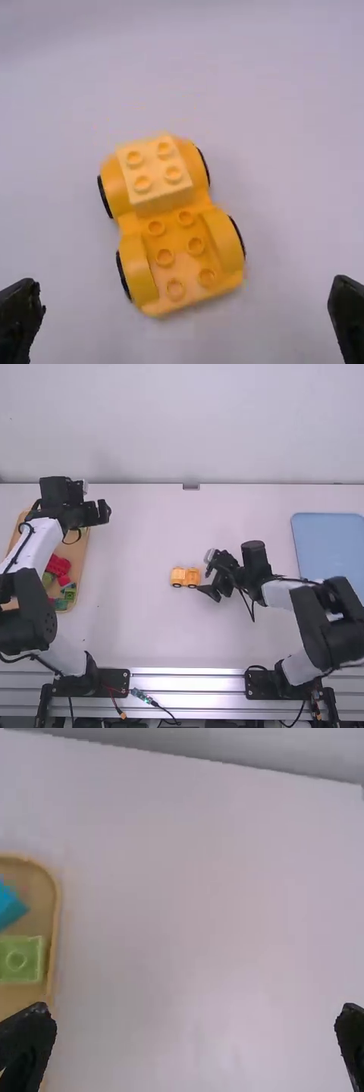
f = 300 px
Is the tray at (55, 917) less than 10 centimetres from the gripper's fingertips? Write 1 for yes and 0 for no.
0
